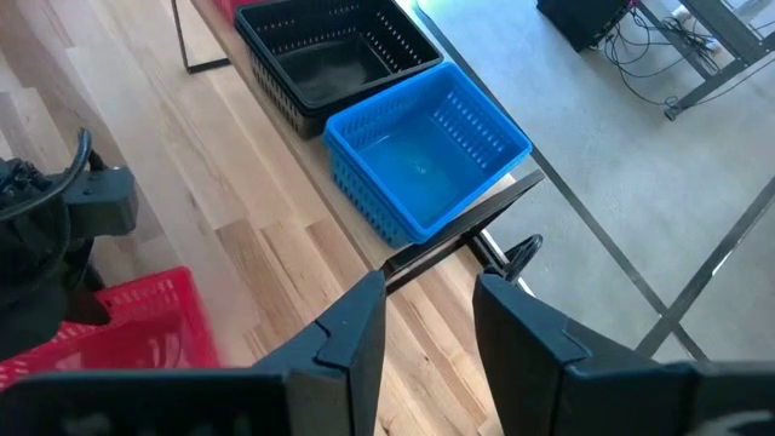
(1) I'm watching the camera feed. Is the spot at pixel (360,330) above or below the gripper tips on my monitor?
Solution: below
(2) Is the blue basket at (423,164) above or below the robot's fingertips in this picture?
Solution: above
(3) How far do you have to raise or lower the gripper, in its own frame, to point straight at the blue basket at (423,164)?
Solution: down by 0.026m
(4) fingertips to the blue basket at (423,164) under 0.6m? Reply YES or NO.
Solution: YES
